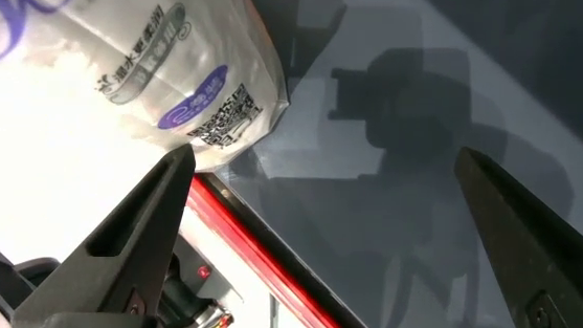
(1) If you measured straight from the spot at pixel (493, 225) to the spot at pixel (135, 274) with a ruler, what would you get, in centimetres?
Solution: It comes to 9.8 cm.
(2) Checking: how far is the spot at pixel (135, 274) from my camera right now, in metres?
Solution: I'd say 0.081 m.
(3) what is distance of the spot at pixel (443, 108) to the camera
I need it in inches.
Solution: Estimated at 6.3 in.
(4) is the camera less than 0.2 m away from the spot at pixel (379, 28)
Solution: yes
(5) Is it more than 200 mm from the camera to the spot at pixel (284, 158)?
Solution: no
